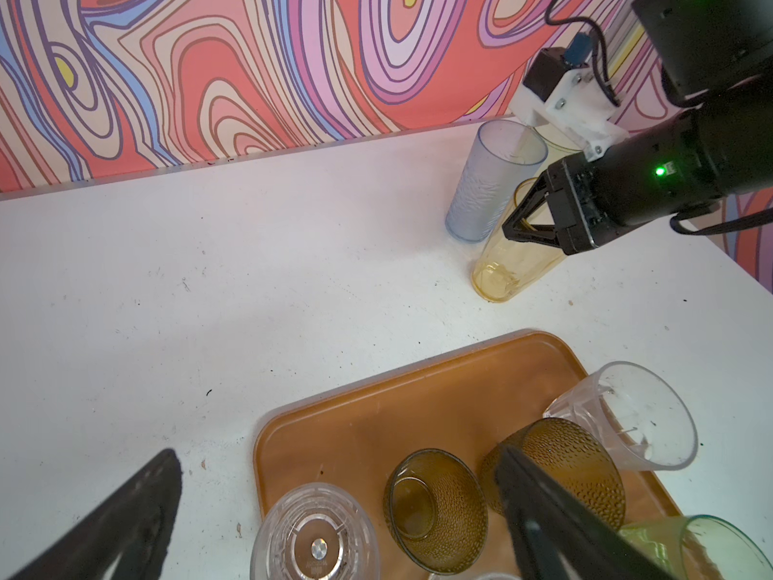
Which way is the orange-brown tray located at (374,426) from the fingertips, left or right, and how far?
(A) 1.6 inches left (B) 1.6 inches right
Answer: B
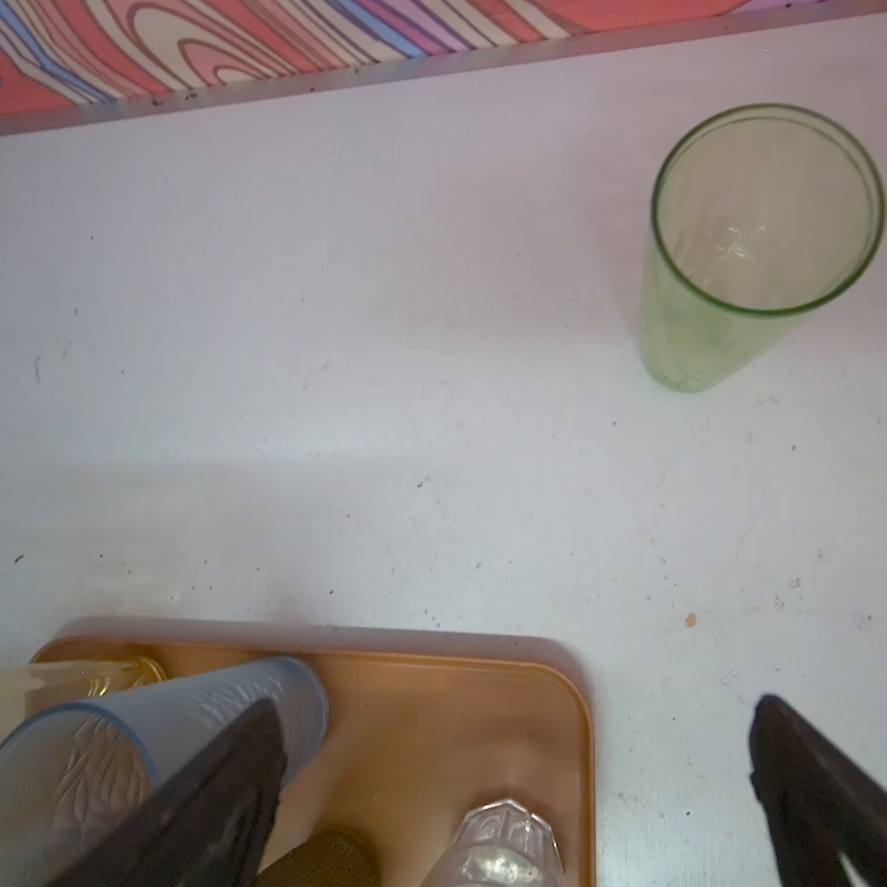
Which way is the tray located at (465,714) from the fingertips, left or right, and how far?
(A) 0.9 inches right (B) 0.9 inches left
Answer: B
